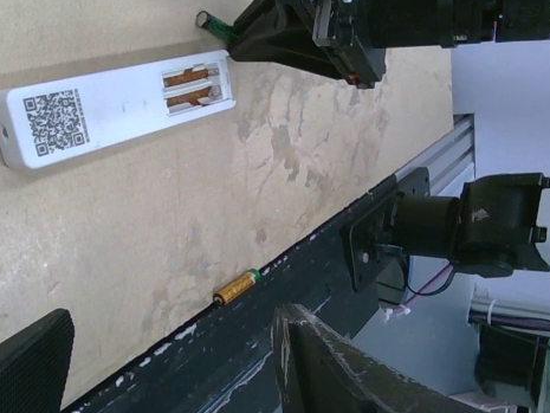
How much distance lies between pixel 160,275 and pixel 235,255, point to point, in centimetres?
7.3 cm
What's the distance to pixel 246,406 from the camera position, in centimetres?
37.0 cm
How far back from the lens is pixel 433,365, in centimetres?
71.6 cm
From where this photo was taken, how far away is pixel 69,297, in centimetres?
25.1 cm
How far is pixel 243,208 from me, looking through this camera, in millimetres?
366 mm
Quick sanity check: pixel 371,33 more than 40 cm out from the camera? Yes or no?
No
